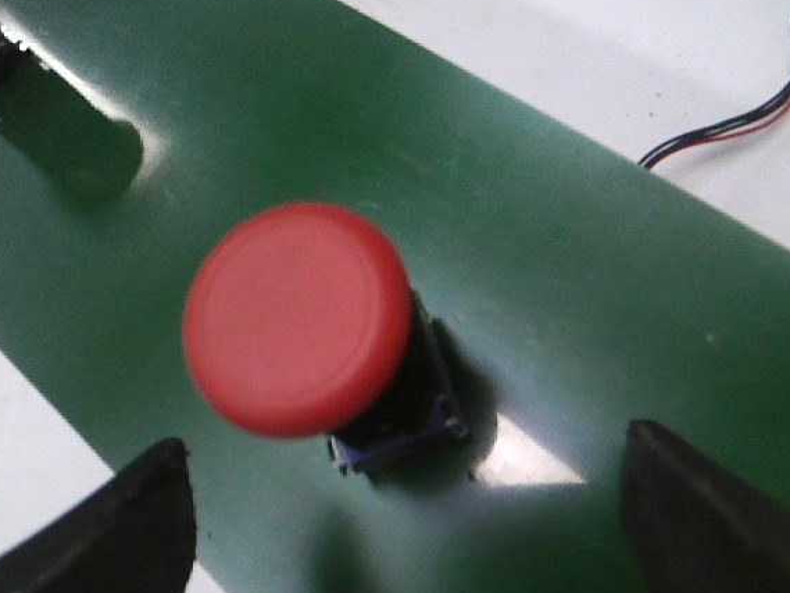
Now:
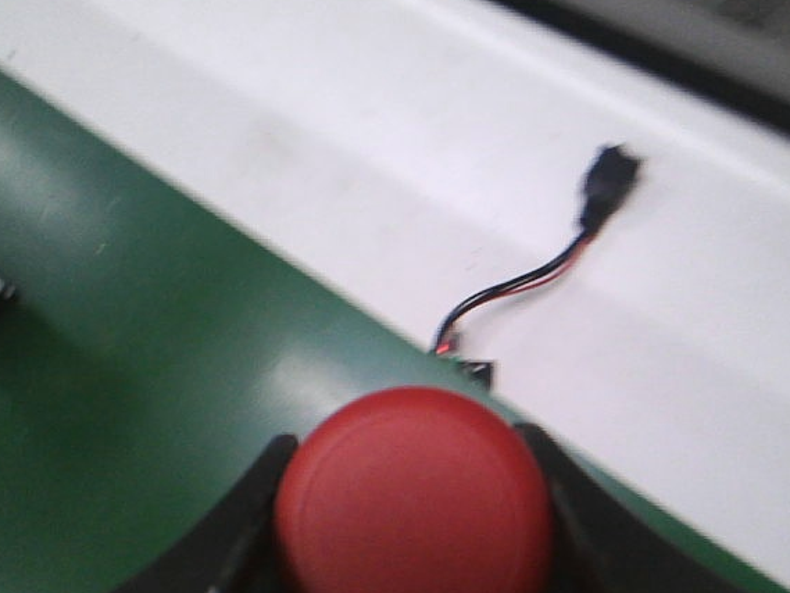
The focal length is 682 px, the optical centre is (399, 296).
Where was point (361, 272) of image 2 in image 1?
hidden
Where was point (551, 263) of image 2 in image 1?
[766, 105]
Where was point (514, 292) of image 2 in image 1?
[720, 138]
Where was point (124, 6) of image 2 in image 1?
out of view
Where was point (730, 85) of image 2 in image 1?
out of view
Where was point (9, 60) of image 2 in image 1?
out of view
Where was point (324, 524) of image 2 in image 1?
moved
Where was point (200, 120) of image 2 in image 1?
out of view
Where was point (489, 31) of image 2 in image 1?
out of view
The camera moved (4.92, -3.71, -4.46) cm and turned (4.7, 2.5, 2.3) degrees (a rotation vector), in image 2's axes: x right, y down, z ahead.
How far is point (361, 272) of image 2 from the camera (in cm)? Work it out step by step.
In image 1: hidden, so can't triangulate
Depth by eye ~ 32.0 cm
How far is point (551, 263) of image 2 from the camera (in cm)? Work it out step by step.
In image 1: (766, 105)
Lens distortion: small
Corrected for the turn = (766, 105) rotated by (-4.7, -2.5, -2.3) degrees = (715, 154)
Disparity in x = 715 - 551 = 164 px
Pixels from centre = 715 - 399 = 316 px
Depth = (focal length * move right - pixels from centre * move ahead) / disparity = (682 * 4.92 - 316 * (-4.46)) / 164 = (3355.44 - (-1409.36)) / 164 = 4764.8 / 164 = 29.1 cm
